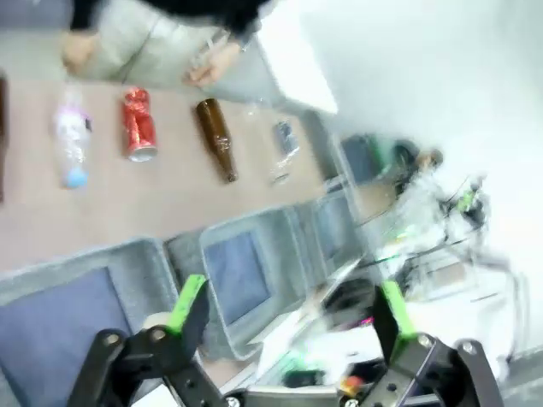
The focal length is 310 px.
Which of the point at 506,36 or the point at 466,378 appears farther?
the point at 506,36

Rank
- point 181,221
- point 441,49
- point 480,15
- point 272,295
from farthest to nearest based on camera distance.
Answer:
point 441,49 > point 480,15 > point 272,295 > point 181,221

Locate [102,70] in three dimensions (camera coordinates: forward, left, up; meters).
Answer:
(0.662, 0.433, 0.342)

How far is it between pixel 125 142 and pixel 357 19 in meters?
2.326

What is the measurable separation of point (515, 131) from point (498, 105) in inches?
12.03

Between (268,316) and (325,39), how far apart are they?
7.900 feet

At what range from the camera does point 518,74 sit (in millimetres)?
2183

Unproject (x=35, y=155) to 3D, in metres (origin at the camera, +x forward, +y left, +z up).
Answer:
(0.361, 0.349, 0.073)

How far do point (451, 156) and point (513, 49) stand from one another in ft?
4.582

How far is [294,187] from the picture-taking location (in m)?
0.941

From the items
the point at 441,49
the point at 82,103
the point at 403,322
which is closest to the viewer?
the point at 403,322

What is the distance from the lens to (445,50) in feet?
8.620

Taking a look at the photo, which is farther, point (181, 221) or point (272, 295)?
point (272, 295)

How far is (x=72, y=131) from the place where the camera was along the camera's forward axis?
14.93 inches

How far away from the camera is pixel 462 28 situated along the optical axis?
226.8 cm

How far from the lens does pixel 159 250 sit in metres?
0.378

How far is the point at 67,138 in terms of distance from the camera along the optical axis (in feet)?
1.230

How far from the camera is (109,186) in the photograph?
17.98 inches

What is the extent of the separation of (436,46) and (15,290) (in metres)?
3.488

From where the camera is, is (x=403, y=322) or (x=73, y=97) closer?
(x=403, y=322)

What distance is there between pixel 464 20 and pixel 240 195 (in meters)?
2.899

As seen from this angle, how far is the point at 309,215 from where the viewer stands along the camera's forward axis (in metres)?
0.783

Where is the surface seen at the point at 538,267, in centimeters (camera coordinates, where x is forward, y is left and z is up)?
(232.1, -278.5, -65.2)
